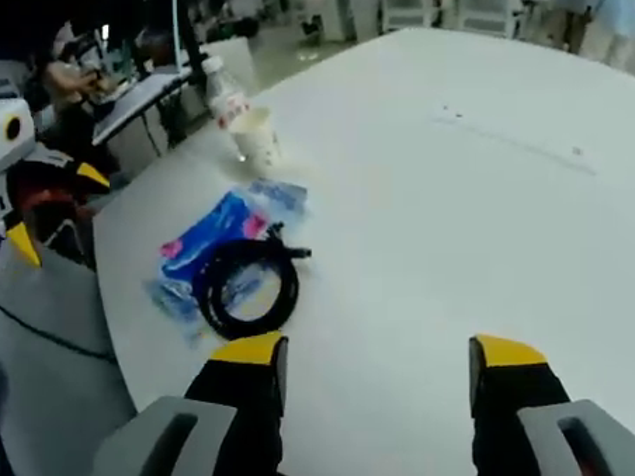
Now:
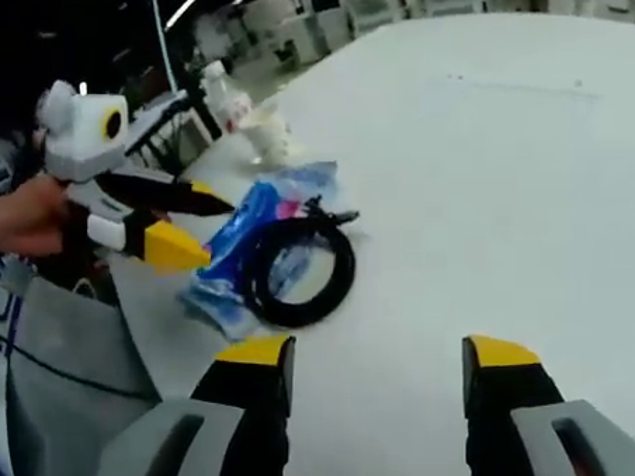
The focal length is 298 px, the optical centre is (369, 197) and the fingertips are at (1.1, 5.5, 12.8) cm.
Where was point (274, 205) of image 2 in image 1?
[243, 220]
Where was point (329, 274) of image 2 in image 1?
[274, 298]
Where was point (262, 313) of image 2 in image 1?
[211, 321]
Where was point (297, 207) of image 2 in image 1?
[262, 226]
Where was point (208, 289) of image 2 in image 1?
[170, 288]
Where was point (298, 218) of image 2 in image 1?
[259, 240]
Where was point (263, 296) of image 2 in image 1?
[215, 305]
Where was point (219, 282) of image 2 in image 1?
[181, 284]
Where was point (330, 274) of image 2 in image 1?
[275, 298]
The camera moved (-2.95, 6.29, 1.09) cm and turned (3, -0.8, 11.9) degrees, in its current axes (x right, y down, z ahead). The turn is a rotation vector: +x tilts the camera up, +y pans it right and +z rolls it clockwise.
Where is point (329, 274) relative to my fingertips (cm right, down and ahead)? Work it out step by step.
Same point in image 1: (274, 298)
Lens distortion: too large to triangulate
Estimated depth ≈ 25.0 cm
Right of the camera = (x - centre x) * depth / focal length = (329 - 369) * 25.0 / 298 = -3.4 cm
Down from the camera = (y - centre y) * depth / focal length = (274 - 197) * 25.0 / 298 = 6.5 cm
Offset = (right, down, depth) - fingertips = (-3.4, 6.5, 25.0) - (1.1, 5.5, 12.8) = (-4.5, 1.0, 12.2) cm
Would closing now pinch that exact spot? no
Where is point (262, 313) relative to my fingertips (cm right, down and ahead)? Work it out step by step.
Same point in image 1: (211, 321)
Lens distortion: too large to triangulate
Estimated depth ≈ 22.5 cm
Right of the camera ≈ -9.0 cm
Down from the camera ≈ 9.7 cm
Offset = (right, down, depth) - fingertips = (-9.0, 9.7, 22.5) - (1.1, 5.5, 12.8) = (-10.1, 4.2, 9.7) cm
Would closing now pinch that exact spot? no
